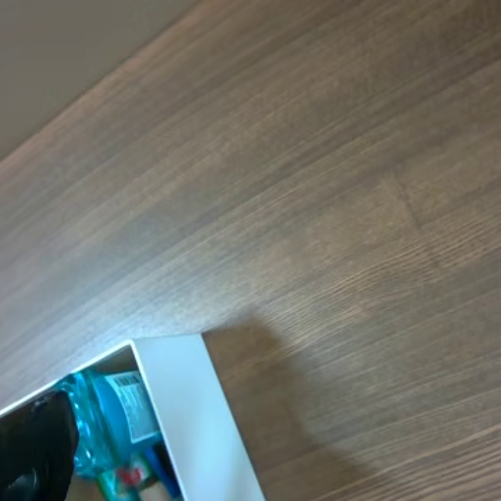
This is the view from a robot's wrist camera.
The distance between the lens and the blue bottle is 34.0 cm.
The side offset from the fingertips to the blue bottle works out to 14.2 cm left.
